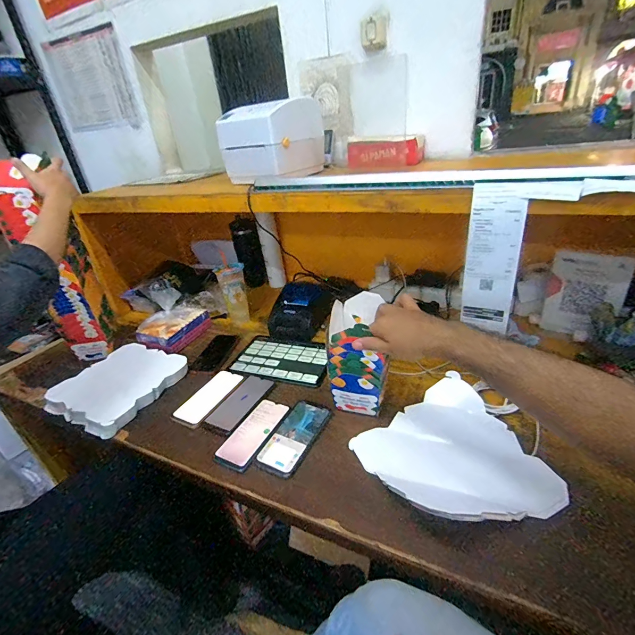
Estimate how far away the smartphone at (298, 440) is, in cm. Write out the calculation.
Opposite edges: (318, 405), (269, 471)
Physical size parallel to the image plane ≈ 15.6 cm
Size in the image = sqrt((318 - 269)^2 + (471 - 405)^2) = 82 px
Focal length ≈ 350 px
Distance = focal length * physical size / size in the image = 350 * 15.6 / 82 = 66.6 cm
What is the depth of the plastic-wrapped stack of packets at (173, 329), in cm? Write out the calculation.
Opposite edges: (147, 347), (199, 308)
Physical size parallel to the image plane ≈ 19.1 cm
Size in the image = sqrt((199 - 147)^2 + (347 - 308)^2) = 65 px
Distance = focal length * physical size / size in the image = 350 * 19.1 / 65 = 102.8 cm
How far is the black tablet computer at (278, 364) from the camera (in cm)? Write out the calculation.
Opposite edges: (236, 357), (326, 372)
Physical size parallel to the image plane ≈ 23.2 cm
Size in the image = sqrt((326 - 236)^2 + (372 - 357)^2) = 91 px
Distance = focal length * physical size / size in the image = 350 * 23.2 / 91 = 89.2 cm
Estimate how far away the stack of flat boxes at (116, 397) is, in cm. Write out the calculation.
Opposite edges: (65, 421), (179, 354)
Physical size parallel to the image plane ≈ 32.2 cm
Size in the image = sqrt((179 - 65)^2 + (421 - 354)^2) = 132 px
Distance = focal length * physical size / size in the image = 350 * 32.2 / 132 = 85.4 cm
